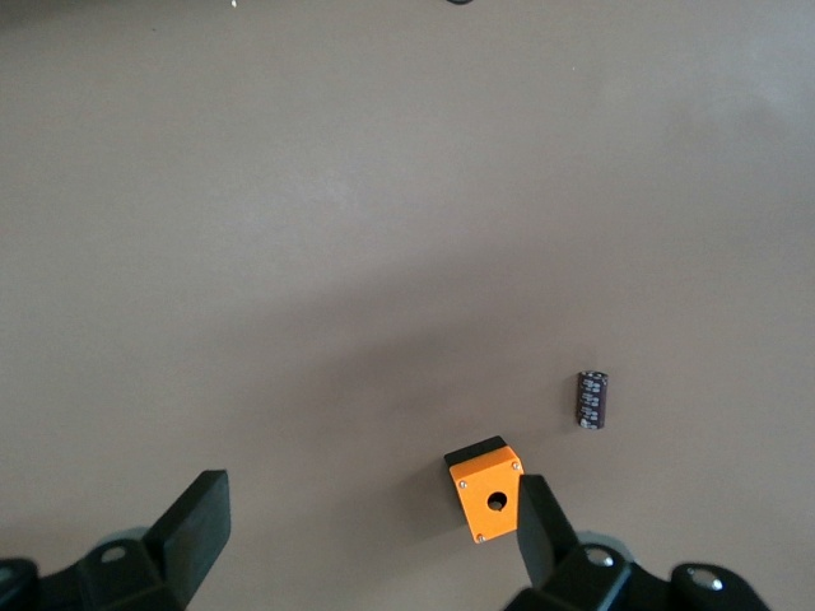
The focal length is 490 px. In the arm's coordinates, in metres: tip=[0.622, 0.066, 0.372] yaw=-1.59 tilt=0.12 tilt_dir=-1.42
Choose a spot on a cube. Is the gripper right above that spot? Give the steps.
Cube: at (485, 489)
Spot straight below the gripper: (356, 330)
Error right in the image ~ 0.130 m
Error up in the image ~ -0.166 m
Image right, in the arm's axes = (cos(yaw), sin(yaw)) = (cos(-1.59), sin(-1.59)) = (-0.019, -1.000)
Image up, in the arm's axes = (-sin(yaw), cos(yaw)) = (1.000, -0.019)
Move = error right * image right + error up * image up = 0.130 * (-0.019, -1.000) + (-0.166) * (1.000, -0.019) = (-0.168, -0.127) m
Goal = tip + move = (0.622, 0.066) + (-0.168, -0.127) = (0.454, -0.061) m
Length of the move = sqrt((-0.168)**2 + (-0.127)**2) = 0.211 m
Lined up (within 0.02 m)? 0.211 >= 0.02, so no
